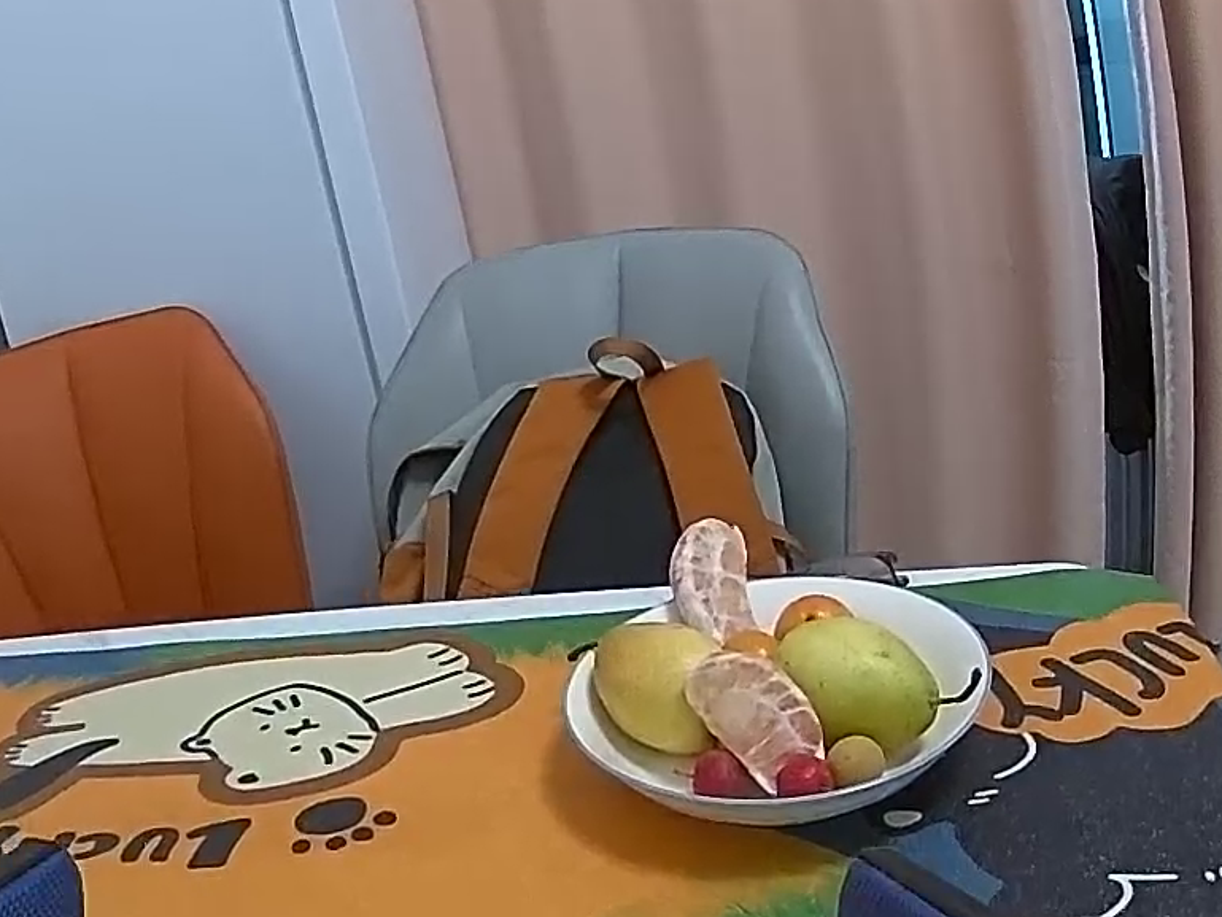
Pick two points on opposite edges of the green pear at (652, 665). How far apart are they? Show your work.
True span ≈ 6.1 cm
Opposite edges: (651, 747), (653, 621)
Span in the image = √((653 − 651)² + (747 − 621)²) = 126 px
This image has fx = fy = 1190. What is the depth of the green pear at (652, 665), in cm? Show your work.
Depth = focal length × true span ÷ span in the image = 1190 × 6.1 ÷ 126 = 57.6 cm
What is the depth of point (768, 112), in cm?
158.9
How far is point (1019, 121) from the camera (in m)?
1.493
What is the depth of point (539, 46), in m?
1.629
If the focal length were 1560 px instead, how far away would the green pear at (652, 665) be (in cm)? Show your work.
Depth = focal length × true span ÷ span in the image = 1560 × 6.1 ÷ 126 = 75.5 cm
